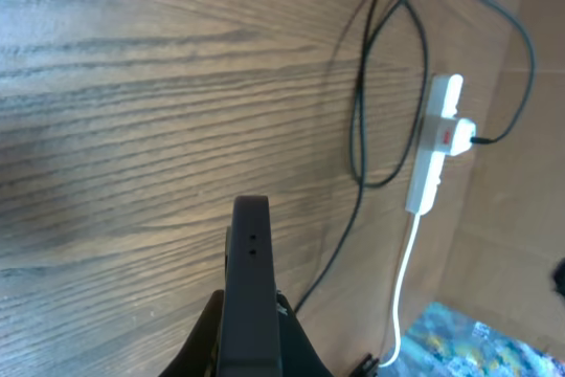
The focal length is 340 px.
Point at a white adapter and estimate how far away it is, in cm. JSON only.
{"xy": [448, 131], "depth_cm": 45.7}
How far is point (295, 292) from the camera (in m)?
0.36
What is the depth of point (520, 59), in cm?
71.0
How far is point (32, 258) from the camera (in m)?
0.17
